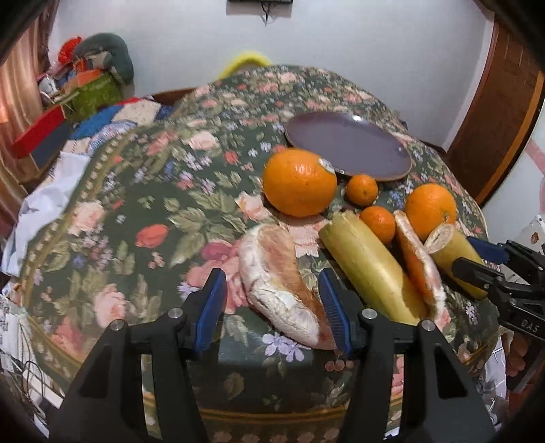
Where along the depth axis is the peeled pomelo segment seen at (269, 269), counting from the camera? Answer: About 10.7 cm from the camera.
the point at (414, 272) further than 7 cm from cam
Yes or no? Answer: Yes
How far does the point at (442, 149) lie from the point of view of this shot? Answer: Estimated at 171.2 cm.
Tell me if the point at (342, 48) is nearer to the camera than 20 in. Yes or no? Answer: No
